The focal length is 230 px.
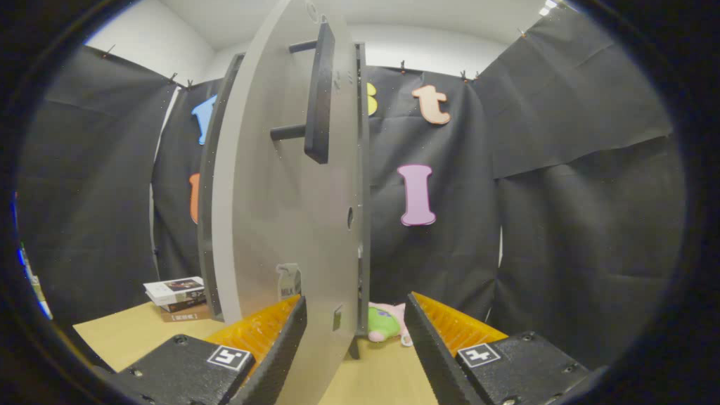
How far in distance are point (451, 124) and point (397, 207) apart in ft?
1.800

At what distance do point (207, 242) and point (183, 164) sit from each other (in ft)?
2.674

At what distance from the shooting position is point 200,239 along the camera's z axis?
0.430 metres

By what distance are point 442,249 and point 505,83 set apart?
0.978m

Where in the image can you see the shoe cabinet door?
(285, 220)

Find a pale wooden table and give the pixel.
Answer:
(377, 389)

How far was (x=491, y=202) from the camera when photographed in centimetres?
93.1

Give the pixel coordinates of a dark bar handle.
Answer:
(318, 93)

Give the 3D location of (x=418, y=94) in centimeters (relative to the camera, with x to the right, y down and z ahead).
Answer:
(31.0, -64.0, 101.8)

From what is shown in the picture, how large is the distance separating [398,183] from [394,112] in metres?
0.419

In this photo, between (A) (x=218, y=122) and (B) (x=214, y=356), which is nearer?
(B) (x=214, y=356)

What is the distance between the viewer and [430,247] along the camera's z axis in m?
0.964

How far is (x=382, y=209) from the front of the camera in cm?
99.3

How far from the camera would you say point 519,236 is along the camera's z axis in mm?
800

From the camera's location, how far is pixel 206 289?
0.419m

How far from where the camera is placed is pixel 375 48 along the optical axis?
1.141 m

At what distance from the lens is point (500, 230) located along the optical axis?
0.913 m

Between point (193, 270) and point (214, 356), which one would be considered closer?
point (214, 356)

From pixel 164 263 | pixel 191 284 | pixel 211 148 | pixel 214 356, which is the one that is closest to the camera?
pixel 214 356

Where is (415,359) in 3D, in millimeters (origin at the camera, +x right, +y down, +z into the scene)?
(164, 501, 468)
